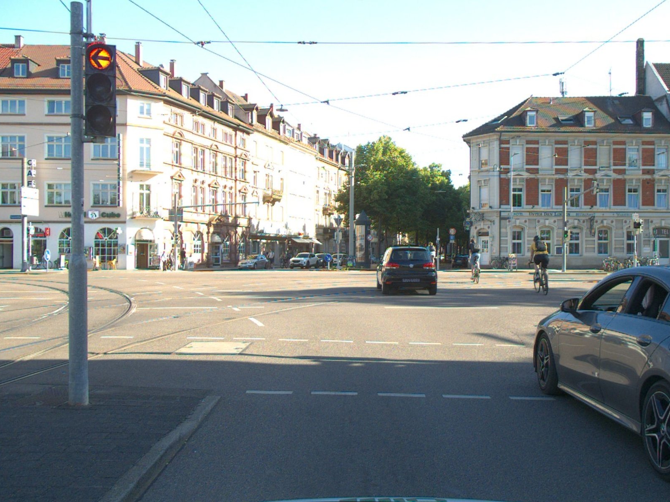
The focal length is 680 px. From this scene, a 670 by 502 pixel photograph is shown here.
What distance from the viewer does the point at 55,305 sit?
1744 centimetres

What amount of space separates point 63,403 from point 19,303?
41.0ft

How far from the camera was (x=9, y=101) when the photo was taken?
5794cm

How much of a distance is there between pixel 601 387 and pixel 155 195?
56.3 metres

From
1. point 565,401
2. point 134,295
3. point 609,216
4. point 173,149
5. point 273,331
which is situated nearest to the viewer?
point 565,401

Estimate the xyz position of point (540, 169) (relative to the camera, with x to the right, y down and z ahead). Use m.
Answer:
(17.62, -6.69, 57.30)

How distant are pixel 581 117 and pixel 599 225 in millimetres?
9023

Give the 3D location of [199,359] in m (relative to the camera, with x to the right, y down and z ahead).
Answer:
(-1.71, 1.31, 8.64)

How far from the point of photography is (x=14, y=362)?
28.2ft

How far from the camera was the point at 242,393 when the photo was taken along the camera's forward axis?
7.12 meters

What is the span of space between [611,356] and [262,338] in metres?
6.35

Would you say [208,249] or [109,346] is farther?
[208,249]

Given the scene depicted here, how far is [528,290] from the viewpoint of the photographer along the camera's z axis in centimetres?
2288

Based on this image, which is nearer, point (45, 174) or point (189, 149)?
point (45, 174)

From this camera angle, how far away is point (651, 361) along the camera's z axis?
4864 mm

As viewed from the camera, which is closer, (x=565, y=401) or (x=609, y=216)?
(x=565, y=401)

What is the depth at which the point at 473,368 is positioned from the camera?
8639mm

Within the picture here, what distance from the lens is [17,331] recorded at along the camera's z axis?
11.8 m

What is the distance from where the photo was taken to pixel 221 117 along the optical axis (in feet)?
226

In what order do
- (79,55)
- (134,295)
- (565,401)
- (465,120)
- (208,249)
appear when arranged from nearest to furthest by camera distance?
(79,55) < (565,401) < (134,295) < (465,120) < (208,249)

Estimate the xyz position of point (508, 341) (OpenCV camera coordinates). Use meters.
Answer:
(2.84, 1.42, 11.02)

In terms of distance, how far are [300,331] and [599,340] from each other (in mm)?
6525

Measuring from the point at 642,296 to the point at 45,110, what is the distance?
2363 inches
